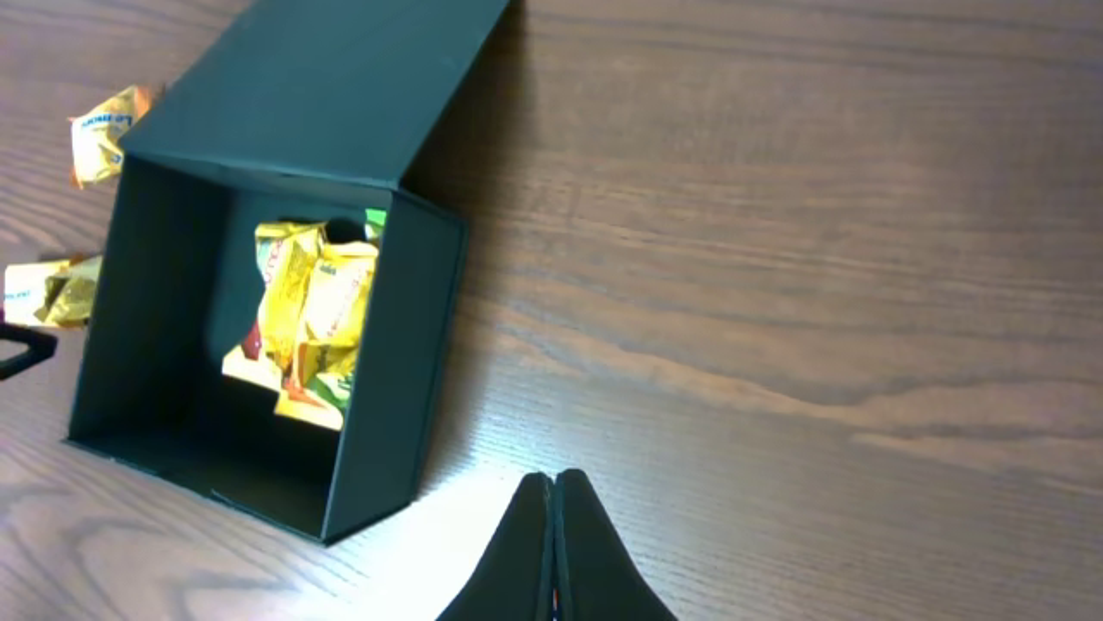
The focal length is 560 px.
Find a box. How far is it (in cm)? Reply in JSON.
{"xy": [281, 137], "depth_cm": 31.1}
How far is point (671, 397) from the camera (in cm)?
30.8
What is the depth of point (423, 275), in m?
0.313
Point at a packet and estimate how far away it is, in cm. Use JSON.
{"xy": [112, 118], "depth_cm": 41.1}
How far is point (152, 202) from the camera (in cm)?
35.3
